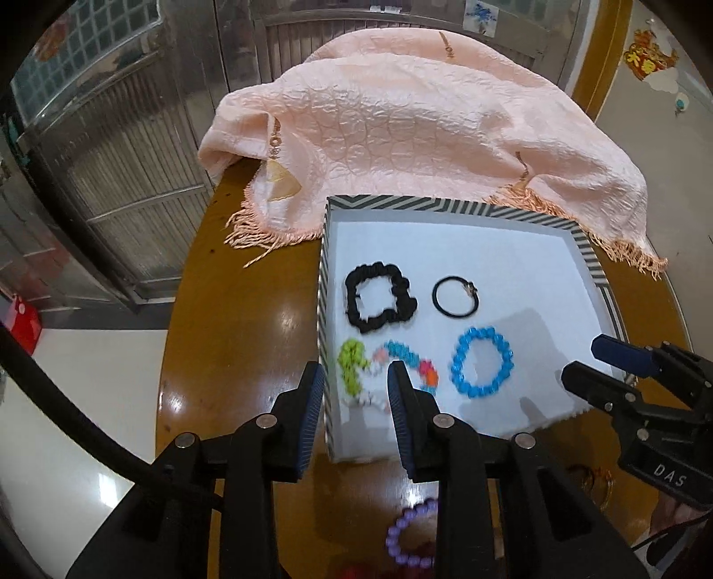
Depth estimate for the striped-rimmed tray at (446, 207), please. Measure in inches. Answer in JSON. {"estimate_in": 10.4}
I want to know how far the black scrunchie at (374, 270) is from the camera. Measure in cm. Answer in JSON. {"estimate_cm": 24.0}
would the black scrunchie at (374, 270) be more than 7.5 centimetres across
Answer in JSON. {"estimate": false}
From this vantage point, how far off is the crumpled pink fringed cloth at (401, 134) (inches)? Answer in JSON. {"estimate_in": 10.7}
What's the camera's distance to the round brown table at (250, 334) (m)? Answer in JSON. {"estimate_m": 0.223}
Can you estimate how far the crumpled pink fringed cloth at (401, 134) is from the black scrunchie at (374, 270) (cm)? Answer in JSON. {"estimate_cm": 17.1}
